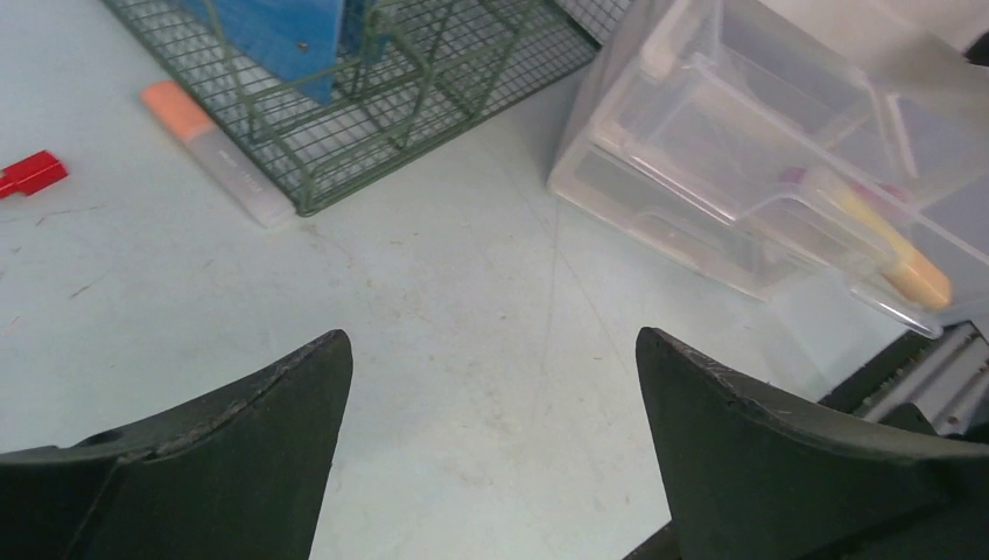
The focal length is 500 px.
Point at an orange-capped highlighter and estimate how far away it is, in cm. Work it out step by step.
Position in the image: (187, 121)
Opposite edges: (152, 85), (282, 221)
Apparent size = √((282 − 152)² + (221 − 85)²) = 188 px
Real size ≈ 11.9 cm
Distance from the camera = focal length × real size / apparent size = 500 × 11.9 / 188 = 31.6 cm
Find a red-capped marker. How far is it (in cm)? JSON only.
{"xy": [35, 172], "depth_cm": 26.9}
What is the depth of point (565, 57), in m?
0.523
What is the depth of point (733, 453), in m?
0.089
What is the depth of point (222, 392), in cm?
9.6
